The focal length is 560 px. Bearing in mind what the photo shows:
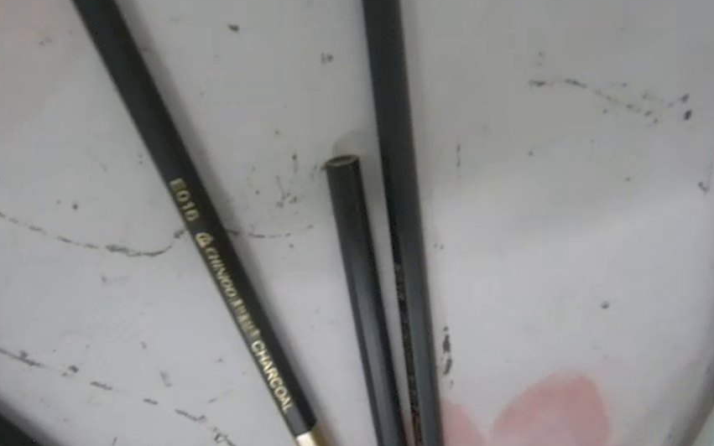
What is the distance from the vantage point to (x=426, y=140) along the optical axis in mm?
125

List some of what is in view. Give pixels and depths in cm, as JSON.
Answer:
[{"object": "slim black pencils", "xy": [231, 291], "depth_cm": 12.6}]

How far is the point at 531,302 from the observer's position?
13.9 cm

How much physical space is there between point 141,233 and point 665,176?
0.121 m

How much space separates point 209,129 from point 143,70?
0.017 m

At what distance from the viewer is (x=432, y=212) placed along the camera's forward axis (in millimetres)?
130

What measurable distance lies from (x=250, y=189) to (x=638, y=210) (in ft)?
0.298

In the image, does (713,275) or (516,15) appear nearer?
(516,15)

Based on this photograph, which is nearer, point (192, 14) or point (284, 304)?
point (192, 14)

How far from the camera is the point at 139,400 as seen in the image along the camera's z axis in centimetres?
14.1

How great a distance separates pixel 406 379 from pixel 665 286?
69 mm

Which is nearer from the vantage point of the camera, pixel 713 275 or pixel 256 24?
pixel 256 24

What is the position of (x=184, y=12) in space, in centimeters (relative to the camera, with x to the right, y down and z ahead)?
(-3.4, -3.9, 11.4)

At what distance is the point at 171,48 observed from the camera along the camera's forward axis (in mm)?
116

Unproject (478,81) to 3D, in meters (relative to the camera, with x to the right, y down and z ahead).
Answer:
(0.026, -0.029, 0.121)

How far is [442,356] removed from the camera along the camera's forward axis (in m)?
0.143

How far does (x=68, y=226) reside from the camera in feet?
0.414

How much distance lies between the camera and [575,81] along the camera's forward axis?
0.401 feet
